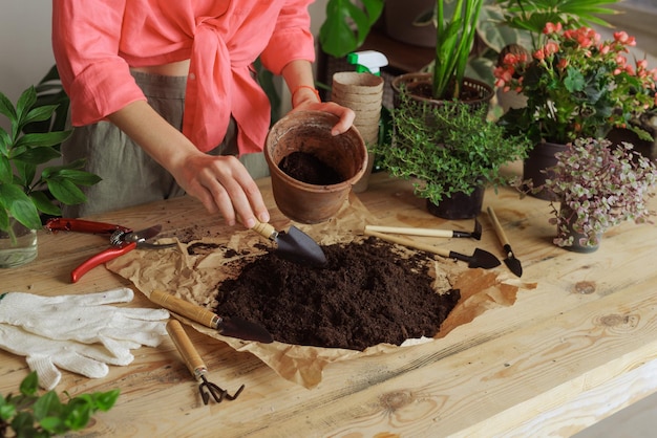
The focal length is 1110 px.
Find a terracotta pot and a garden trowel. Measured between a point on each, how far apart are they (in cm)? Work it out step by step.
Terracotta pot: pixel (324, 151), depth ≈ 164.4 cm
Garden trowel: pixel (471, 260), depth ≈ 166.2 cm
Difference in the image plane ≈ 27.3 cm
Depth difference = 166.2 - 164.4 = 1.8 cm
Distance = √(difference in the image plane² + depth difference²) = √(27.3² + 1.8²) = 27.4 cm
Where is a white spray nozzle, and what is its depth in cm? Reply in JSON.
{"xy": [367, 61], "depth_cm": 190.2}
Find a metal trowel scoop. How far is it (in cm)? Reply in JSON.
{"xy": [294, 244], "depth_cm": 159.4}
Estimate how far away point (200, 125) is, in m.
1.791
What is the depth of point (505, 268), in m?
1.662
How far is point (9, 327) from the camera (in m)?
1.437
